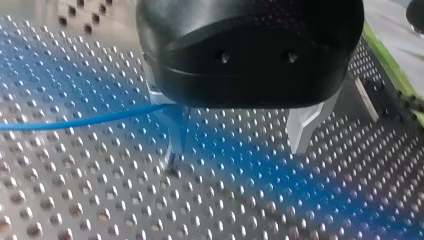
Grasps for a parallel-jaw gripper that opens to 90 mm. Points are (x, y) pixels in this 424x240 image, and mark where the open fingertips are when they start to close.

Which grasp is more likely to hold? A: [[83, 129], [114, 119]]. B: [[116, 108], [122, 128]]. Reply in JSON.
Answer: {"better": "B", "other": "too_narrow"}

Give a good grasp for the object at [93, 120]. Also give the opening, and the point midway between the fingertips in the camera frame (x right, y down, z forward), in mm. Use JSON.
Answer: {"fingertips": [[97, 112], [102, 136]], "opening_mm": 30, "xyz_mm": [-106, -2, 281]}

